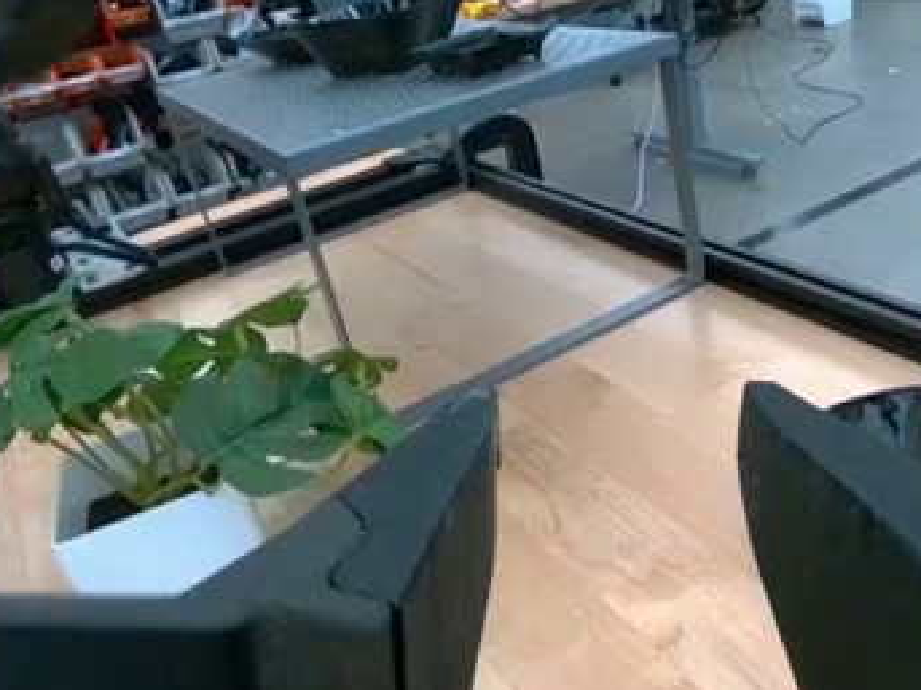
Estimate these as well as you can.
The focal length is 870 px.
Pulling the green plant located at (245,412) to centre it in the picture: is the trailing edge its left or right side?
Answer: Left
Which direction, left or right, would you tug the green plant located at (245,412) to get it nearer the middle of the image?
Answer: Right
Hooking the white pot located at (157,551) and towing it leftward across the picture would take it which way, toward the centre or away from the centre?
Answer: Away from the centre
